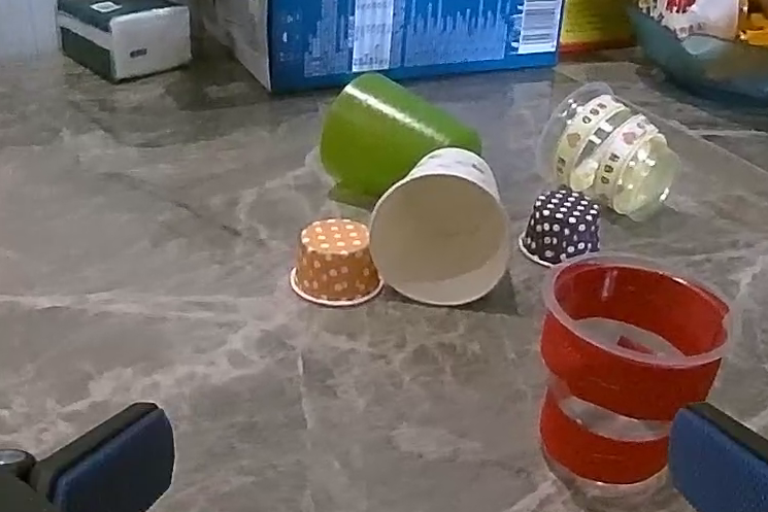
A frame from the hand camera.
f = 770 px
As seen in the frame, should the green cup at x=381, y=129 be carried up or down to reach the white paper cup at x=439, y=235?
down
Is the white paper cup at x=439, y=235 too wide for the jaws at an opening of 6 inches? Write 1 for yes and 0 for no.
0
